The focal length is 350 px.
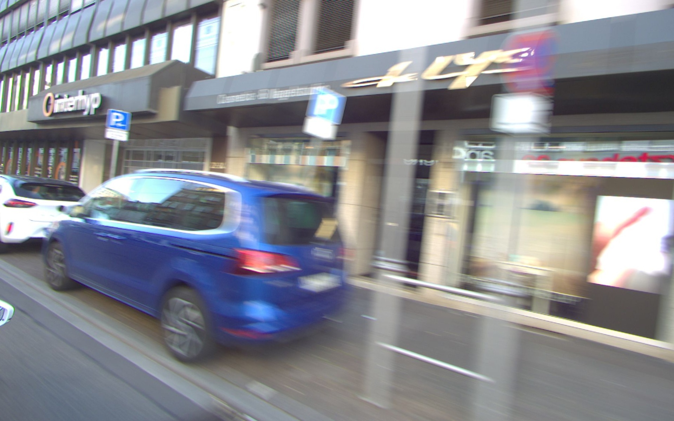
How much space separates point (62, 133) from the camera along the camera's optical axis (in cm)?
1211

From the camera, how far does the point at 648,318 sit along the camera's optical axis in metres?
4.54

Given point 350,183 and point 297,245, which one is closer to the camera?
point 297,245

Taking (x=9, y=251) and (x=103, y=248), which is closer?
(x=103, y=248)

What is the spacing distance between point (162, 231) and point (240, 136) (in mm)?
5822

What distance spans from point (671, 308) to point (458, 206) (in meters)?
3.08

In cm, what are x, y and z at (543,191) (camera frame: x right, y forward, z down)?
(339, 572, -46)

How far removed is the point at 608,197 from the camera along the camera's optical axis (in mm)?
4827

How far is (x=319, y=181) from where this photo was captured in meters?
8.14

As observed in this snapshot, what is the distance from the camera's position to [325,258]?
341 cm

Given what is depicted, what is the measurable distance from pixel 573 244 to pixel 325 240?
4346 mm

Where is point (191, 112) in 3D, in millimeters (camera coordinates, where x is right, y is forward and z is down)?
(-3272, 7685, -2306)

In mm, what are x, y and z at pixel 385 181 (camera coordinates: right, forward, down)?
(1064, 7808, -829)

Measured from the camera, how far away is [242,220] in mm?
2977

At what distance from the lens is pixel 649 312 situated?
4.53 m

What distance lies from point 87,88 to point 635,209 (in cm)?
1272

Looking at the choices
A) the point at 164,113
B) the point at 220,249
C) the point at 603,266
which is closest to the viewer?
the point at 220,249

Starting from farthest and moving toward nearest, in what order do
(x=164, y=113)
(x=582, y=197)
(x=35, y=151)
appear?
(x=35, y=151) → (x=164, y=113) → (x=582, y=197)

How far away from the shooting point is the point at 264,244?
3029 millimetres

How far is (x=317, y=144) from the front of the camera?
822 cm

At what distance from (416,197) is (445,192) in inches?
59.3

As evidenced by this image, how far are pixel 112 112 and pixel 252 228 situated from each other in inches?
295

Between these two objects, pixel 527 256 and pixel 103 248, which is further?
pixel 527 256
